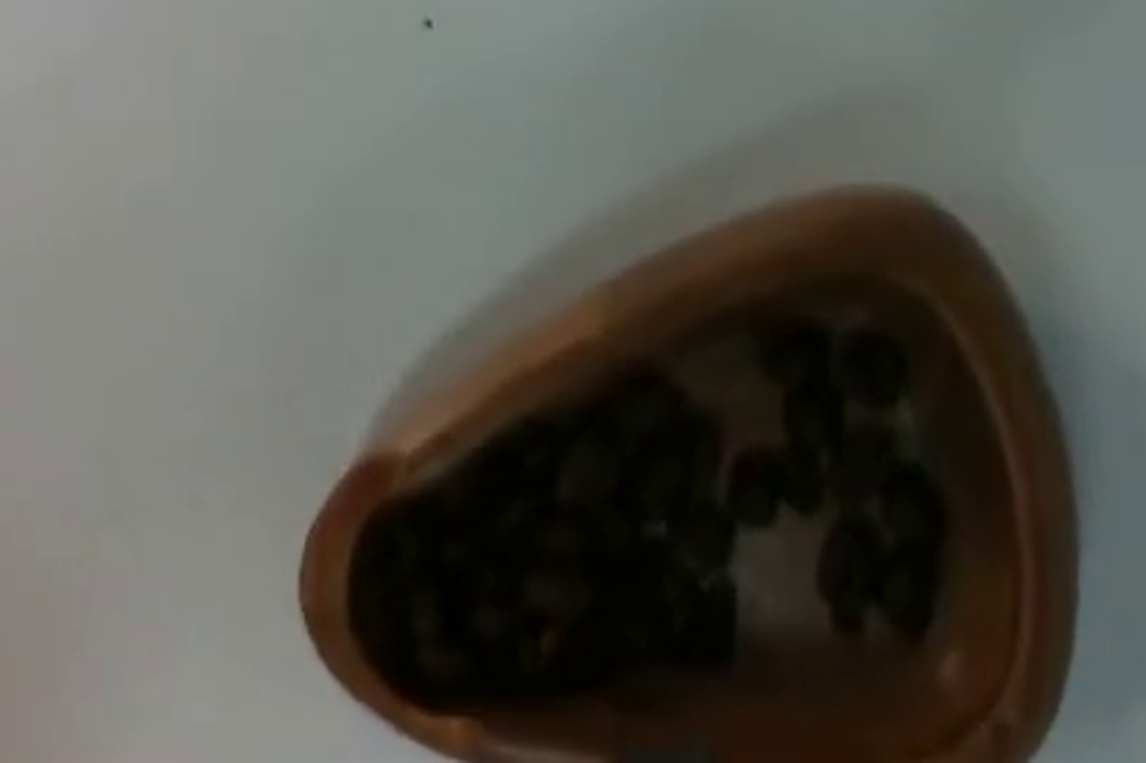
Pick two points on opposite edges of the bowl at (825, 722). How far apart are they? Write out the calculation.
True size ≈ 9.2 cm
Edges: (325, 500), (1071, 500)
Apparent size = 1071 - 325 = 746 px
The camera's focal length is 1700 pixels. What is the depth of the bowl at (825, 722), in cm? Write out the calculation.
Depth = focal length * true size / apparent size = 1700 * 9.2 / 746 = 21.0 cm
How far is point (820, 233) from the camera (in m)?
0.204
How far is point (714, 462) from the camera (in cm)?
22.3
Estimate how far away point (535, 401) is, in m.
0.205
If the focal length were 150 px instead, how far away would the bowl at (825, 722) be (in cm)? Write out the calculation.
Depth = focal length * true size / apparent size = 150 * 9.2 / 746 = 1.8 cm
